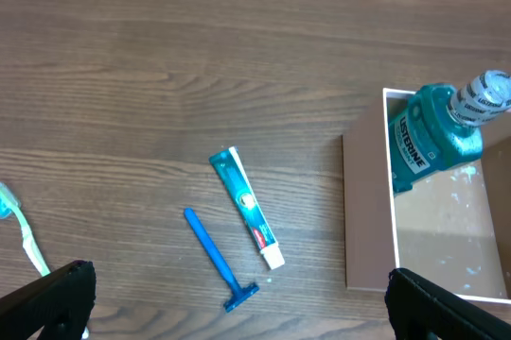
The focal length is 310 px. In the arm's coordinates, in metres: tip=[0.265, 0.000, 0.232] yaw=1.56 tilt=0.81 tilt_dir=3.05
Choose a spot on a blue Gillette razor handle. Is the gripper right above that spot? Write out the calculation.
Blue Gillette razor handle: at (241, 293)
Spot straight below the gripper: (218, 282)
Offset right in the picture ≈ 0.023 m
Offset up in the picture ≈ -0.011 m
Picture right, in the arm's axes = (cos(yaw), sin(yaw)) = (cos(1.56), sin(1.56)) = (0.011, 1.000)
Picture up, in the arm's axes = (-sin(yaw), cos(yaw)) = (-1.000, 0.011)
Move = offset right · picture right + offset up · picture up = 0.023 · (0.011, 1.000) + (-0.011) · (-1.000, 0.011) = (0.011, 0.023) m
Goal = tip + move = (0.265, 0.000) + (0.011, 0.023) = (0.276, 0.023) m
Distance to move = √(0.011² + 0.023²) = 0.025 m
Lined up (within 0.02 m)? 0.025 ≥ 0.02, so no
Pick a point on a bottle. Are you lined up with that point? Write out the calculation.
Bottle: at (434, 135)
Spot straight below the gripper: (218, 282)
Offset right in the picture ≈ 0.171 m
Offset up in the picture ≈ 0.114 m
Picture right, in the arm's axes = (cos(yaw), sin(yaw)) = (cos(1.56), sin(1.56)) = (0.011, 1.000)
Picture up, in the arm's axes = (-sin(yaw), cos(yaw)) = (-1.000, 0.011)
Move = offset right · picture right + offset up · picture up = 0.171 · (0.011, 1.000) + 0.114 · (-1.000, 0.011) = (-0.112, 0.172) m
Goal = tip + move = (0.265, 0.000) + (-0.112, 0.172) = (0.153, 0.172) m
Distance to move = √((-0.112)² + 0.172²) = 0.205 m
Lined up (within 0.02 m)? 0.205 ≥ 0.02, so no
